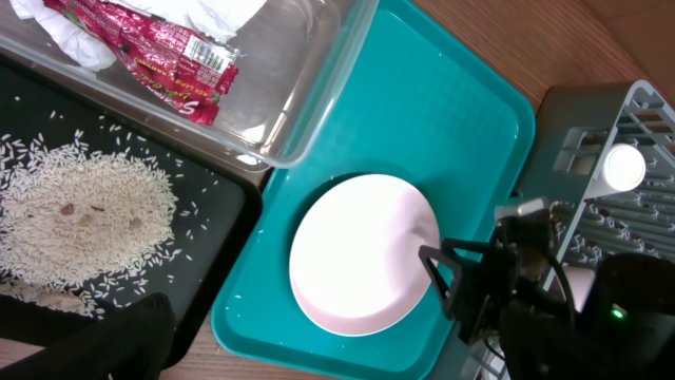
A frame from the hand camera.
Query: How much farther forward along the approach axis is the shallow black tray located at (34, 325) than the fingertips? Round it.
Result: Around 5 inches to go.
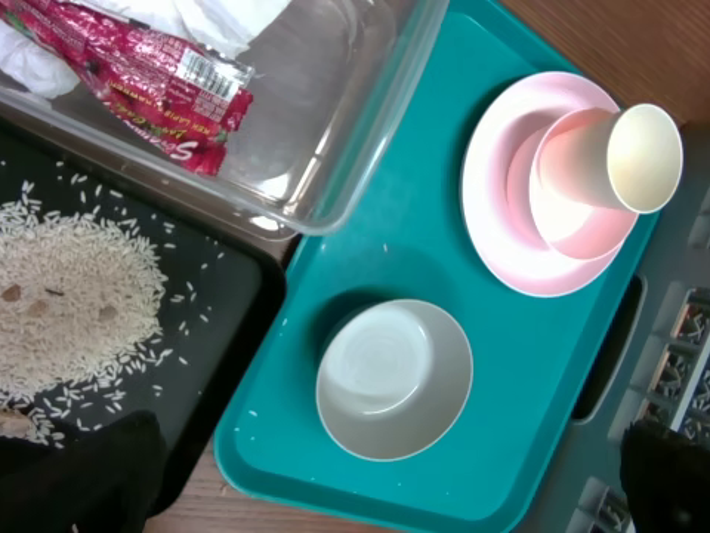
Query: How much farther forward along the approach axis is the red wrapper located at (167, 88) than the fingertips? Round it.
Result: Around 8 inches to go.
